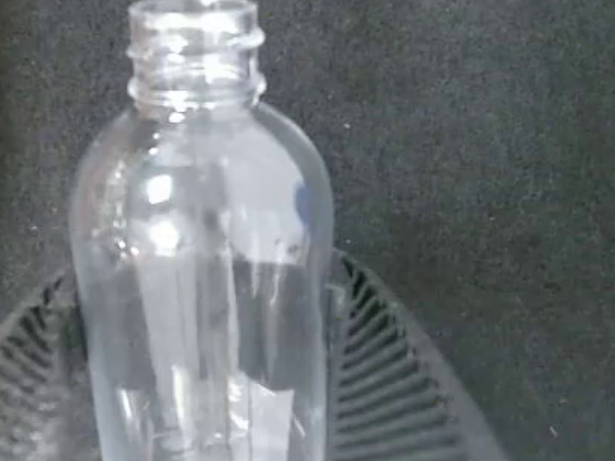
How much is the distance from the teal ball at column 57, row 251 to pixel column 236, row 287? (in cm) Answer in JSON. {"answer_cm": null}
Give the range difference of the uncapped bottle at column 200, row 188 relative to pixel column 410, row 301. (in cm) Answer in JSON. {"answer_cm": -6.1}
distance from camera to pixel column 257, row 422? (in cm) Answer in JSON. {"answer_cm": 11.9}
